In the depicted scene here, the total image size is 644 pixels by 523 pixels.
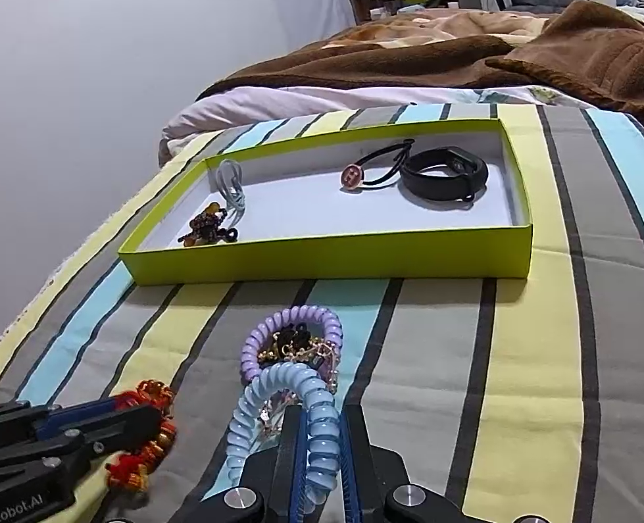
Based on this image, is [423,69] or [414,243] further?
[423,69]

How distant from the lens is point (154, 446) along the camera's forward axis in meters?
0.164

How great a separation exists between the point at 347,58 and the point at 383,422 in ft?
2.536

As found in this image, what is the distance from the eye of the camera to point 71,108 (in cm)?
110.4

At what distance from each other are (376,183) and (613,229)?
0.175 metres

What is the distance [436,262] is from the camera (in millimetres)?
207

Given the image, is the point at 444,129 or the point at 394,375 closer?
the point at 394,375

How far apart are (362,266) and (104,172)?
134.3 cm

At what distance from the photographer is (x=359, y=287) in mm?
225

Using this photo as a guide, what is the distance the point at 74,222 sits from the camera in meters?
1.204

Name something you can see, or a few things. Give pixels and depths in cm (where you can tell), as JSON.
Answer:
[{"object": "pale blue spiral hair tie", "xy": [250, 421]}, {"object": "ornament", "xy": [138, 464], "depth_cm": 15.5}]

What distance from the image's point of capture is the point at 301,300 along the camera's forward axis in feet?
0.752

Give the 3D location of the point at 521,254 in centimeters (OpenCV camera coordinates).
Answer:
(10.1, -0.6, 18.8)

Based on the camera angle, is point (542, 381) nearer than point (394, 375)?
Yes

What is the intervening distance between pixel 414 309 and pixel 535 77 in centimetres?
53.2

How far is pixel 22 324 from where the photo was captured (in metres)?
0.311

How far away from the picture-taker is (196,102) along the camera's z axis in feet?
2.663

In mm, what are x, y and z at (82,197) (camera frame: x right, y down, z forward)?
(-818, -245, 1213)
